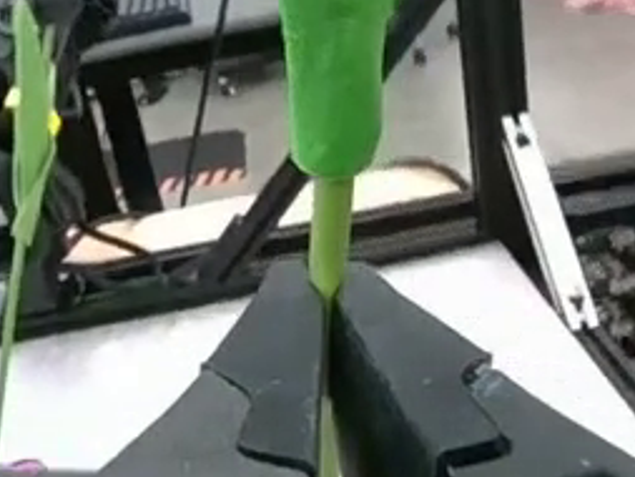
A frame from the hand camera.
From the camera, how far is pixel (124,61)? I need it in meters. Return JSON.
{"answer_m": 1.103}
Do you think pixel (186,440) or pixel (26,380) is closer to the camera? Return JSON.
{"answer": "pixel (186,440)"}
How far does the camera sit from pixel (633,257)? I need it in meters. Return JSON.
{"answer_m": 0.663}
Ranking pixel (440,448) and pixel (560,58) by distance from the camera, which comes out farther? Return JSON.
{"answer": "pixel (560,58)"}
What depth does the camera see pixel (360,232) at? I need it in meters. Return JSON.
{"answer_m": 0.664}
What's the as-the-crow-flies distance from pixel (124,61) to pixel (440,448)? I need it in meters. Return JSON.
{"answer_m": 1.108}
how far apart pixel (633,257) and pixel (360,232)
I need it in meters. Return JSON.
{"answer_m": 0.214}
